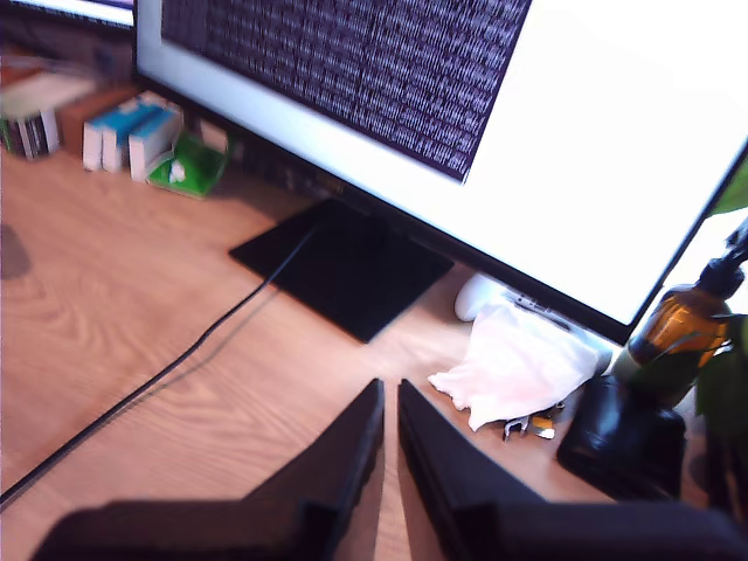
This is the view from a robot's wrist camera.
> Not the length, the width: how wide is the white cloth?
Roughly 87 mm.
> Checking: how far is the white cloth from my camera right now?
The white cloth sits about 452 mm away.
